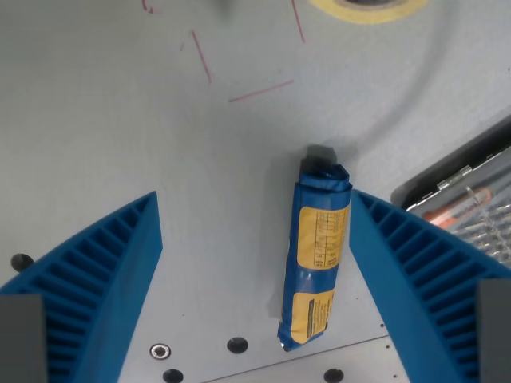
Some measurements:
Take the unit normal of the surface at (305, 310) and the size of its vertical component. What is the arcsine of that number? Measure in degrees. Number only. 89
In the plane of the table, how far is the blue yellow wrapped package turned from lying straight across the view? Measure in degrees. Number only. 86
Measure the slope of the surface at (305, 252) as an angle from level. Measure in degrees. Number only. 21
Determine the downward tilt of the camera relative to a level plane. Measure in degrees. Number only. 65
